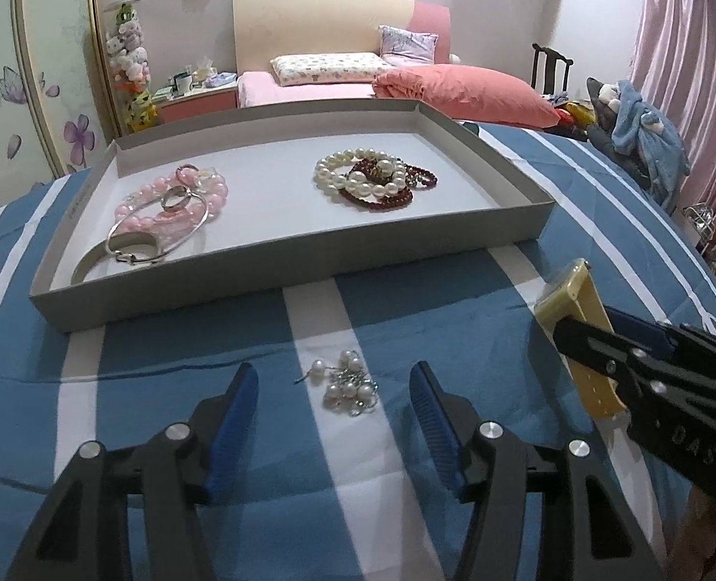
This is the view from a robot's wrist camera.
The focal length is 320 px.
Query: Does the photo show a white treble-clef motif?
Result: no
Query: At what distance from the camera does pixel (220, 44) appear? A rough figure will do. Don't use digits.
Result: one hundred thirty-eight centimetres
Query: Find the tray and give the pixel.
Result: (288, 262)
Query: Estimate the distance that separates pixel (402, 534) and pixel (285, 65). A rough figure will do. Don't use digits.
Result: one hundred eighty-seven centimetres
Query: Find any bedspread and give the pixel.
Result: (440, 316)
